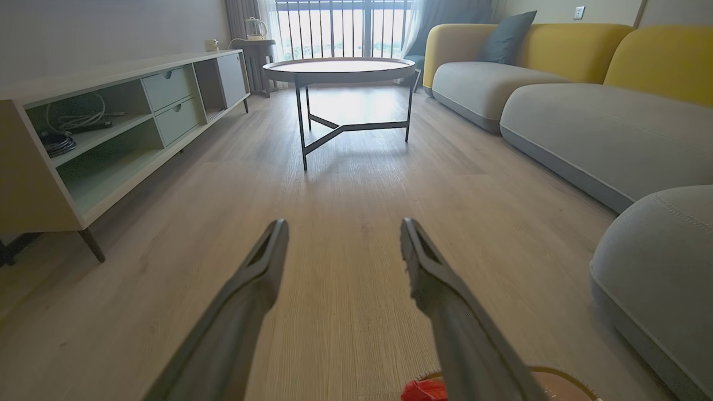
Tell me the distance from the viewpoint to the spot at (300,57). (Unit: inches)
129.8 in
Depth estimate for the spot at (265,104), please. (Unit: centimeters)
267.7 cm
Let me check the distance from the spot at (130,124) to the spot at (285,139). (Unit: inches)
35.5 in
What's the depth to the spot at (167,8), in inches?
68.3 in
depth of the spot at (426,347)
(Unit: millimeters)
633 mm
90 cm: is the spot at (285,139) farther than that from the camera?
Yes
